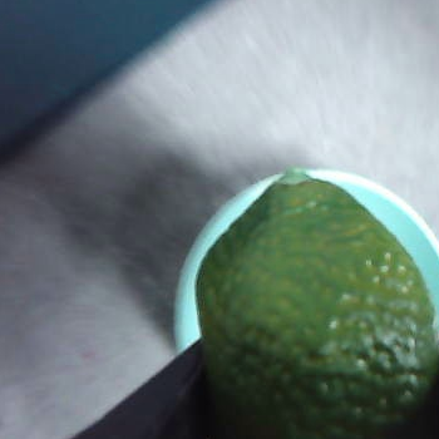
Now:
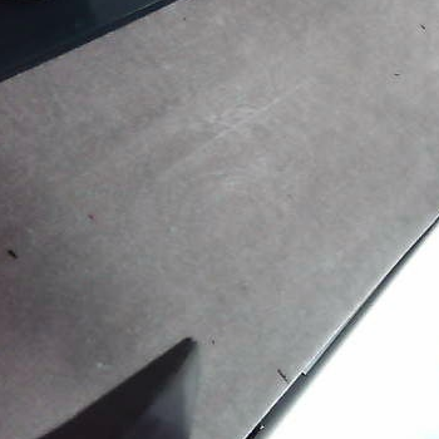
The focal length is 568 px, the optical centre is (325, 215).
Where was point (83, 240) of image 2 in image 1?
[81, 388]
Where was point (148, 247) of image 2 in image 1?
hidden
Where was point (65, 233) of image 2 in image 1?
[58, 383]
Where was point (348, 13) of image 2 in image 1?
out of view
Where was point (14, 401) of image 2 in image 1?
out of view
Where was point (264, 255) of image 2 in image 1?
hidden
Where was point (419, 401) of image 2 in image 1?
out of view
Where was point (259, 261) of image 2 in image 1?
hidden
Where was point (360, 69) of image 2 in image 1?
out of view
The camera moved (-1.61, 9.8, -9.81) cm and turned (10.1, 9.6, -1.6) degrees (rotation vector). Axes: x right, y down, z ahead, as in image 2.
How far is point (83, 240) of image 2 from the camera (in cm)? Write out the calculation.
In image 1: (81, 388)
Lens distortion: small
Without the rotation = (81, 388) rotated by (-10.1, -9.6, 1.6) degrees = (-75, 519)
Parallax in y = 519 - 240 = 279 px
Pixels from centre = 519 - 215 = 304 px
Depth = (focal length * move down - pixels from centre * move ahead) / parallax = (568 * 9.8 - 304 * (-9.81)) / 279 = (5566.4 - (-2982.24)) / 279 = 8548.64 / 279 = 30.6 cm
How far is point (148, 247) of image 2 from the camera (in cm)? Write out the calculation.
In image 1: hidden, so can't triangulate
Depth by eye ~ 32.3 cm
